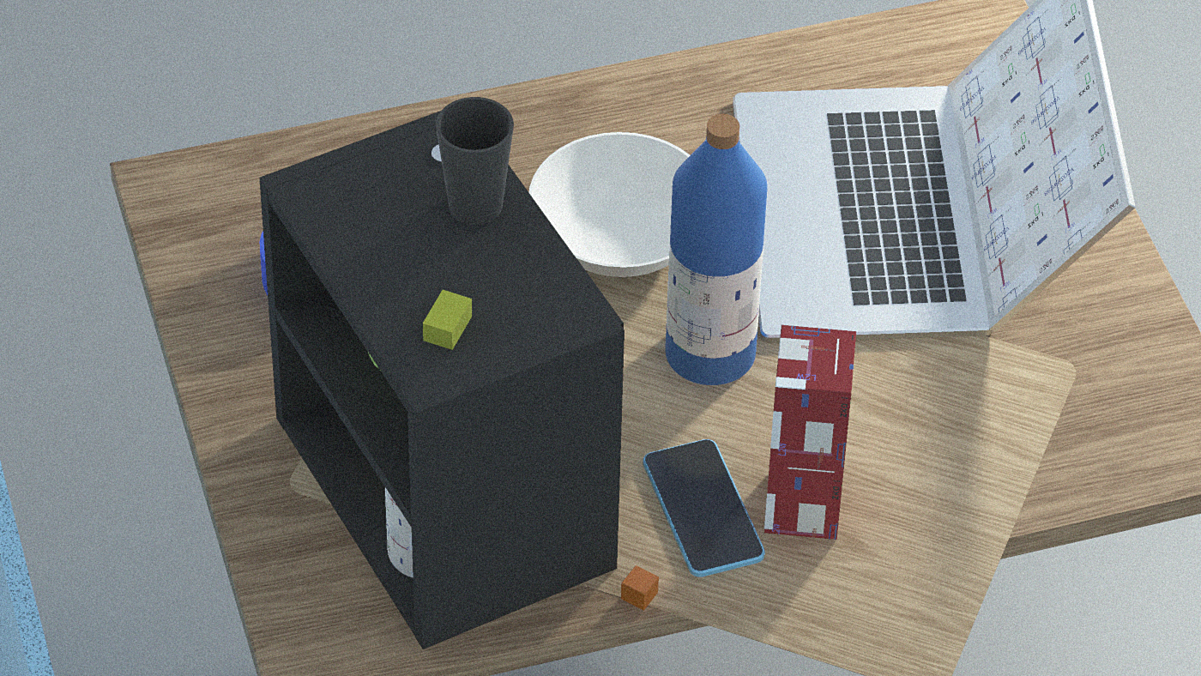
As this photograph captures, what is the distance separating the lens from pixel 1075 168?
3.758m

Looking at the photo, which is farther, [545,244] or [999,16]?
[999,16]

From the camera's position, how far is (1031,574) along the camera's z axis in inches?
173.96

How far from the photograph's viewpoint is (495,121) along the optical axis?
133.70 inches

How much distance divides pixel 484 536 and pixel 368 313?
0.241 metres

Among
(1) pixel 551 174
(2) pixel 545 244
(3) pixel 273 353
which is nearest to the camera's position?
(2) pixel 545 244

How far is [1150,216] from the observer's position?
15.724 feet

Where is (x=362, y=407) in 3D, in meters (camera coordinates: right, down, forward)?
(-0.214, 0.062, 3.492)

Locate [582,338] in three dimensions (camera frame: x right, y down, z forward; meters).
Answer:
(-0.016, 0.000, 3.340)

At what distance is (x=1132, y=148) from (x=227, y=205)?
4.690ft

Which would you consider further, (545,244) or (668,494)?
(668,494)

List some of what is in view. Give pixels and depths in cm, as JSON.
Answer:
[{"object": "bottle", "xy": [715, 258], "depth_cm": 361.1}, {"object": "block", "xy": [639, 588], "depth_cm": 354.9}]

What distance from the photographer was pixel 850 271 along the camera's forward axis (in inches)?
150.75

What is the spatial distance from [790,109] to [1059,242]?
37.4cm

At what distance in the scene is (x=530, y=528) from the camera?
3.482 meters

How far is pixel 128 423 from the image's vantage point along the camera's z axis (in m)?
4.545

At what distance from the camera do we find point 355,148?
137.22 inches

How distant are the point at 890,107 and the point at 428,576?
825 mm
